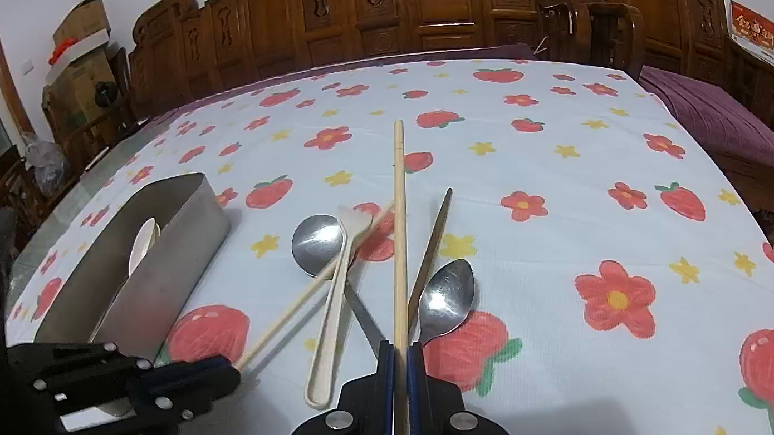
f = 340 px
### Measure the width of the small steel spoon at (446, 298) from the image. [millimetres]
About 28 mm, judging by the image.

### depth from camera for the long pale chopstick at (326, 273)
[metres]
0.214 m, roughly.

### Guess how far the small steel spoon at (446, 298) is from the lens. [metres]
Looks like 0.178 m.

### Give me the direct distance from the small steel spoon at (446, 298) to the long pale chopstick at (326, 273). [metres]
Roughly 0.081 m in a straight line.

